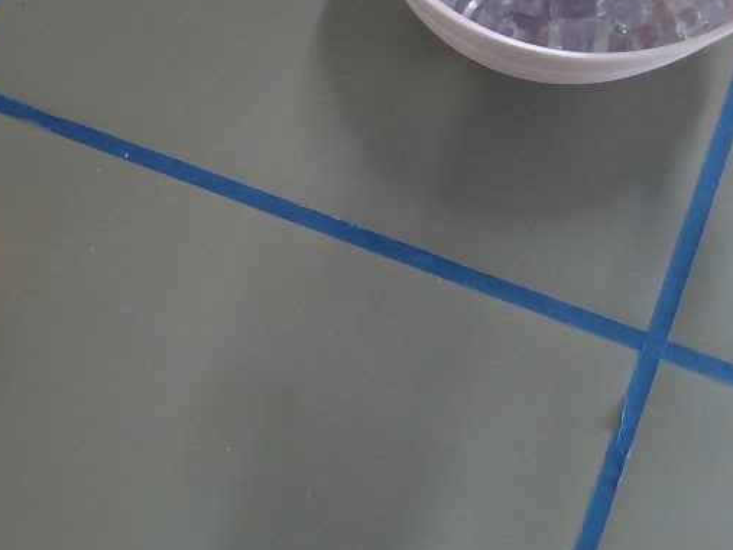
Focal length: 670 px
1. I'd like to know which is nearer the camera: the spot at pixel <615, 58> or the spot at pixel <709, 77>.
the spot at pixel <615, 58>
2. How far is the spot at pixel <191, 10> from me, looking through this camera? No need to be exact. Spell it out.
three hundred sixty-four millimetres
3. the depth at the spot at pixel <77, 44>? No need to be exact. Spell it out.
three hundred sixty-seven millimetres
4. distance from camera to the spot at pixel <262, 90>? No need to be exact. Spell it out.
three hundred fifty-six millimetres
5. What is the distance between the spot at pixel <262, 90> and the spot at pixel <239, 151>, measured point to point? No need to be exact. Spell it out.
thirty-five millimetres
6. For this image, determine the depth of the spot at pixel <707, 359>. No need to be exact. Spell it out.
three hundred twenty-four millimetres
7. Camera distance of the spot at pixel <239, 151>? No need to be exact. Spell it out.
three hundred fifty-three millimetres
